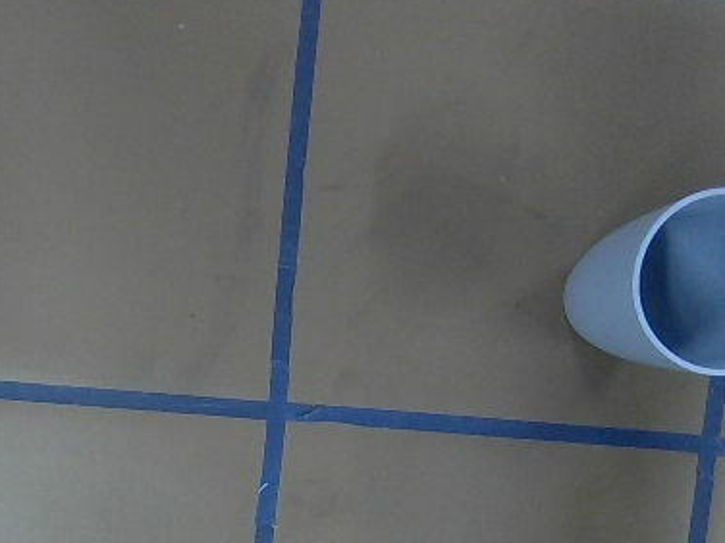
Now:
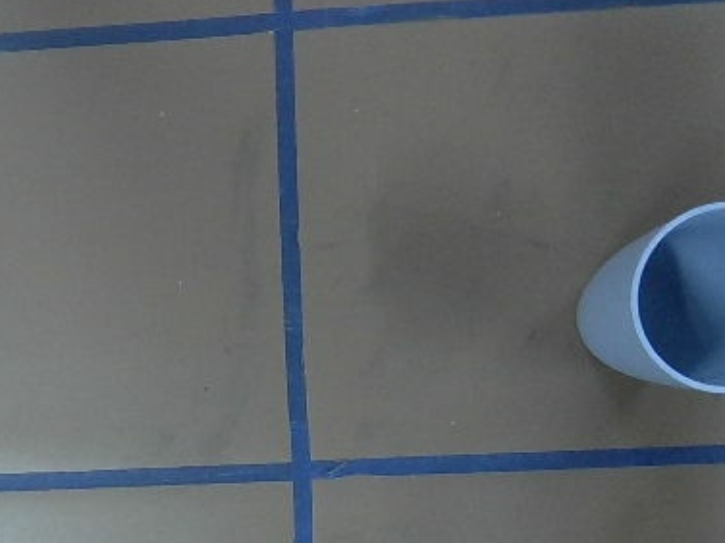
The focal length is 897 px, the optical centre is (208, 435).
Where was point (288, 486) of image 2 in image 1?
[262, 424]
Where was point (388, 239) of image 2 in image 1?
[392, 189]
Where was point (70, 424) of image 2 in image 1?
[47, 335]
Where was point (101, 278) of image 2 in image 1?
[97, 188]
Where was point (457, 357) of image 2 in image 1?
[445, 316]
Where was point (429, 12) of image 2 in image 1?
out of view
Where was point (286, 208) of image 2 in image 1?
[295, 143]
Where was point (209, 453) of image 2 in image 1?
[186, 382]
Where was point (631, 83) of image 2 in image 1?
[646, 68]
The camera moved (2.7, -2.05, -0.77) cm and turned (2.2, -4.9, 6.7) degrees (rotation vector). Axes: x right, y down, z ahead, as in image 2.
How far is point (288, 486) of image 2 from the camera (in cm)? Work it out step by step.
Match in image 1: (262, 424)
Lens distortion: small
With the camera's turn undone = (262, 424) rotated by (-2.2, 4.9, -6.7) degrees = (340, 448)
Shift in x = 340 - 288 = 52 px
Pixels from centre = 340 - 208 = 132 px
Depth = (focal length × move right - pixels from centre × move ahead) / shift = (897 × 2.7 - 132 × (-0.77)) / 52 = (2421.9 - (-101.64)) / 52 = 2523.54 / 52 = 48.5 cm
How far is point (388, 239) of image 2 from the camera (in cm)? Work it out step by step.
Match in image 1: (392, 189)
Lens distortion: small
With the camera's turn undone = (392, 189) rotated by (-2.2, 4.9, -6.7) degrees = (442, 197)
Shift in x = 442 - 388 = 54 px
Pixels from centre = 442 - 208 = 234 px
Depth = (focal length × move right - pixels from centre × move ahead) / shift = (897 × 2.7 - 234 × (-0.77)) / 54 = (2421.9 - (-180.18)) / 54 = 2602.08 / 54 = 48.2 cm
